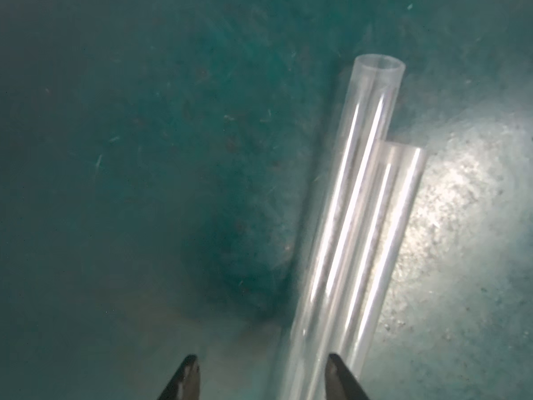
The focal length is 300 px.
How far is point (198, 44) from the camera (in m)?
0.10
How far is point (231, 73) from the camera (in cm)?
10.2
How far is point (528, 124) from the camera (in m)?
0.11
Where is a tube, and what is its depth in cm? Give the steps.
Pixel: (378, 72)
Edges: (306, 262), (349, 272)
Apparent span = √((349 - 306)² + (272 - 262)²) = 44 px
Real span ≈ 1.6 cm
Depth = focal length × real span / apparent span = 300 × 1.6 / 44 = 10.9 cm
